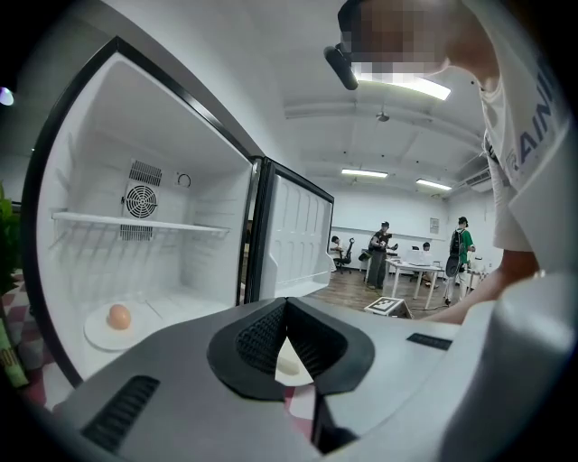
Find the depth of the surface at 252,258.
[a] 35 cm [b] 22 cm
[a]
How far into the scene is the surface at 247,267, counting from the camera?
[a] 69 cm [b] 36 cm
[b]
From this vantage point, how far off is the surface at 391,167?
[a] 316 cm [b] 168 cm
[a]
